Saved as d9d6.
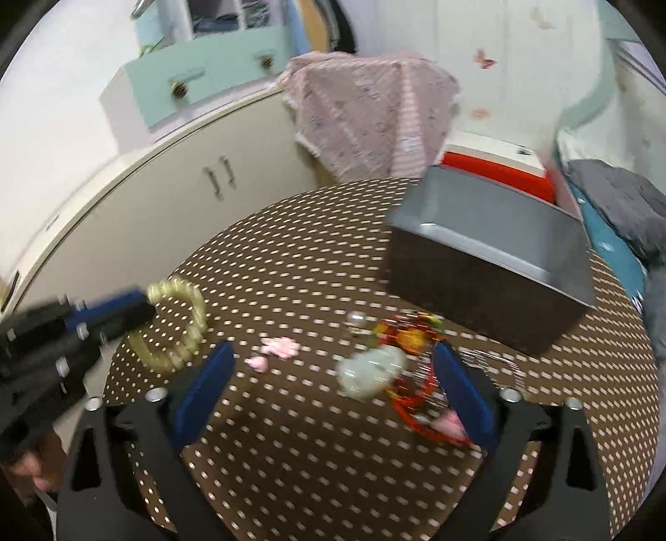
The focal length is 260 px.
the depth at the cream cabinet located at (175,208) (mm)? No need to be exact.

Approximately 610 mm.

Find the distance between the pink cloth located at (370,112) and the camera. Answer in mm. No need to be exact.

Roughly 781 mm.

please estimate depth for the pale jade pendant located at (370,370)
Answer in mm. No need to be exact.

150 mm, roughly.

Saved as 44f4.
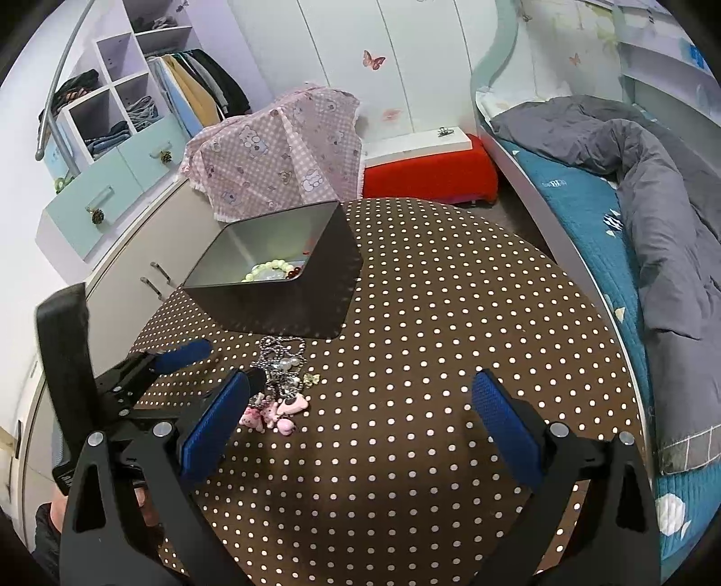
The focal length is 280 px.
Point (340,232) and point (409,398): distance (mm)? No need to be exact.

About 136 mm.

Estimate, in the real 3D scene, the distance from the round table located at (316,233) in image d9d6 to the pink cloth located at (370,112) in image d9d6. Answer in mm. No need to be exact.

Roughly 756 mm in a straight line.

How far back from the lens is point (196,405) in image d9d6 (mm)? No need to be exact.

Depth: 70 mm.

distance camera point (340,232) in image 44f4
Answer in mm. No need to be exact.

The depth is 221 mm.

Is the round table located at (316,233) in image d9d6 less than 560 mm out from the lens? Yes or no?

yes

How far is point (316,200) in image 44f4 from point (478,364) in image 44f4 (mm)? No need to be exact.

Roughly 859 mm.

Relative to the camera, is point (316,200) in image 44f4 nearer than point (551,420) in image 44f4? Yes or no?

no

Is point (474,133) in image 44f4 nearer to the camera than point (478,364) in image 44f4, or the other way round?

The closer one is point (478,364) in image 44f4.

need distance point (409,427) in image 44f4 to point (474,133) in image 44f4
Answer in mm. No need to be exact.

1678 mm or so.

